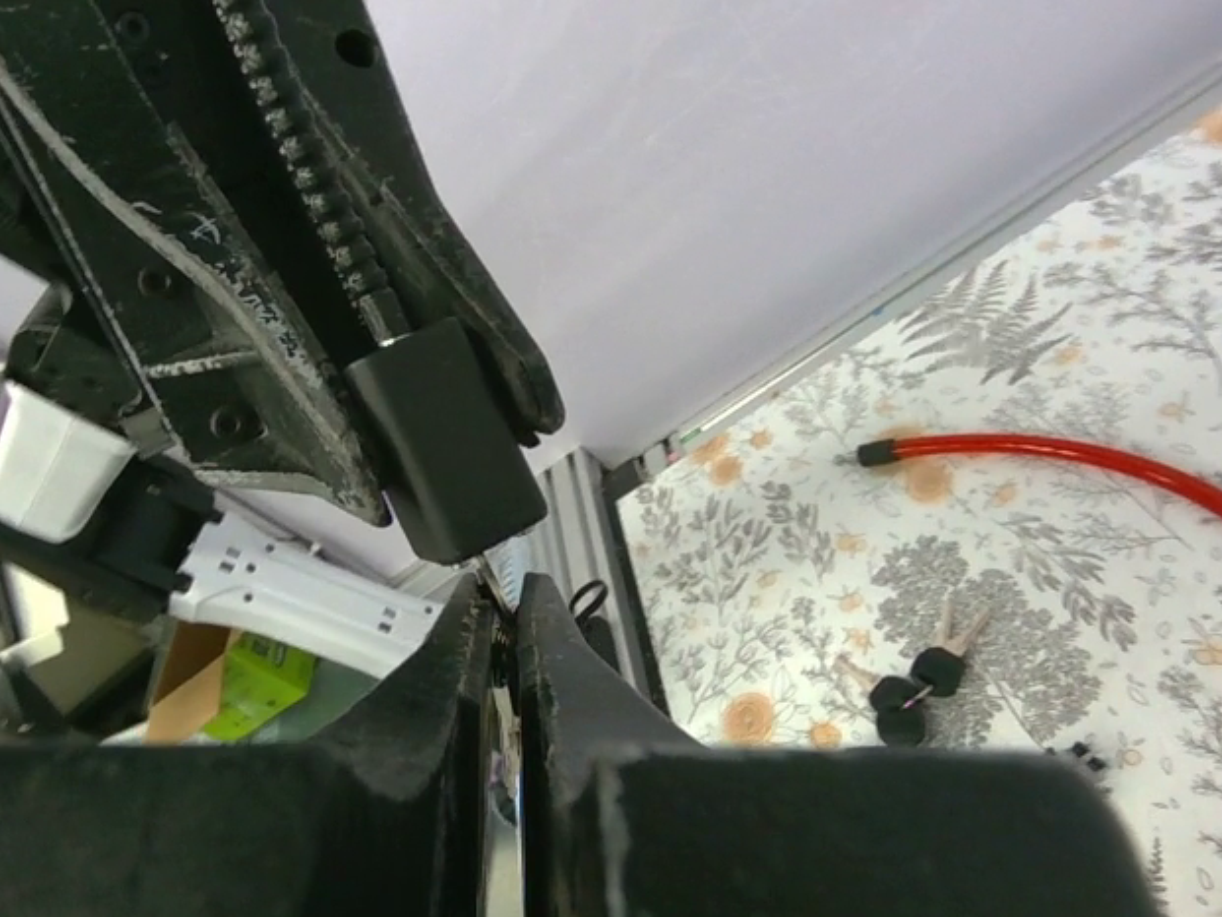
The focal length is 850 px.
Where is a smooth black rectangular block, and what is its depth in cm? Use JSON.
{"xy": [441, 443], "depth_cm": 11.7}
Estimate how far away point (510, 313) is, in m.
0.12
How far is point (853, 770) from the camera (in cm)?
3.4
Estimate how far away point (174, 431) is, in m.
0.17
